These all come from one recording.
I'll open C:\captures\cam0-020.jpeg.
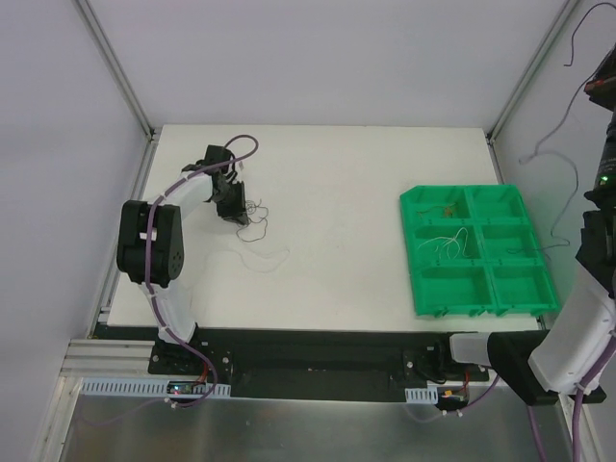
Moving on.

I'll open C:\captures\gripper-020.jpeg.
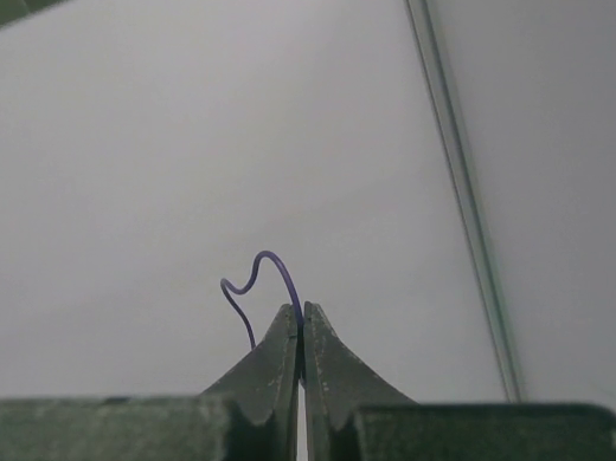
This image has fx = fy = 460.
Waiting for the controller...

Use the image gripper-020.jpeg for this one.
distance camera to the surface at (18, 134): 61.3cm
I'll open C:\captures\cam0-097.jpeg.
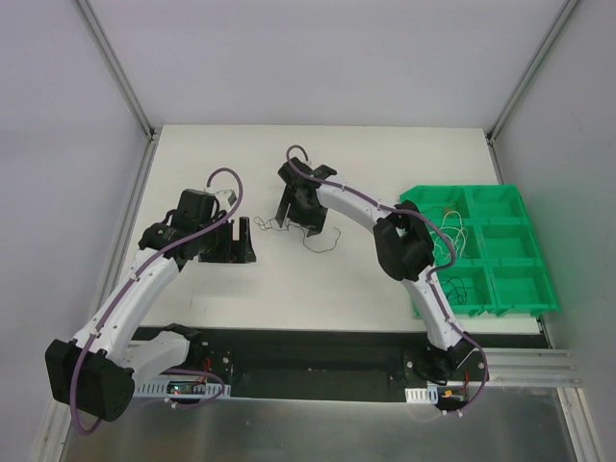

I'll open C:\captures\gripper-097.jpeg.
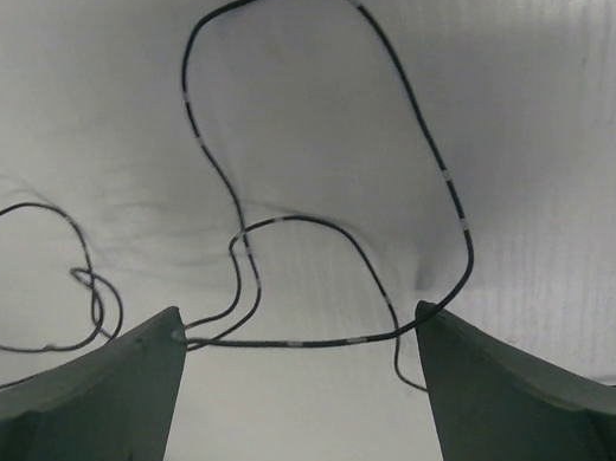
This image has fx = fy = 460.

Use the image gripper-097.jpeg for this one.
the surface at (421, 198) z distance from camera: 13.6cm
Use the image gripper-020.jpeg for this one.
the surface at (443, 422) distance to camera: 3.2cm
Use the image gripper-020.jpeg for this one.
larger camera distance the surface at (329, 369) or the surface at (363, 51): the surface at (363, 51)
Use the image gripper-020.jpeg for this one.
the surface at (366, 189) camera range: 70.3cm
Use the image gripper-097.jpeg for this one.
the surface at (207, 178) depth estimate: 14.9cm
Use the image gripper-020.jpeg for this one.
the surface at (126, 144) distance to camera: 63.7cm
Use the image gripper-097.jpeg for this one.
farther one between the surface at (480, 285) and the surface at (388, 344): the surface at (388, 344)
